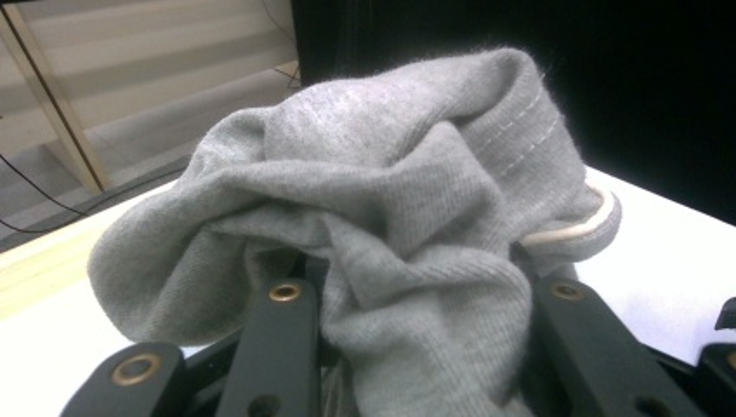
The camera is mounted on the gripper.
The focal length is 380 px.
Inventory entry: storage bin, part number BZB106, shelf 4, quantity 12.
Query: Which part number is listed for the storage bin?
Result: The storage bin's part number is BZB106.
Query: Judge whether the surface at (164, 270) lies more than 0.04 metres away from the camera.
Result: Yes
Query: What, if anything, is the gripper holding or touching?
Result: The gripper is holding a bunched-up piece of grey fabric.
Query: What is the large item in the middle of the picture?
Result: A crumpled grey cloth
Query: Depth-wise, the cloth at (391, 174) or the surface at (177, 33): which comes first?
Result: The cloth at (391, 174) is closer.
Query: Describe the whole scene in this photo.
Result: A bunched-up piece of grey fabric with visible stitching and a pale trim sits between the dark jaws of a gripper. Beneath it is a bright white surface, with a pale wood-coloured structure and thin dark cables at the left. The upper right of the background is almost completely black.
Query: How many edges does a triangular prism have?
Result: A triangular prism has nine edges.
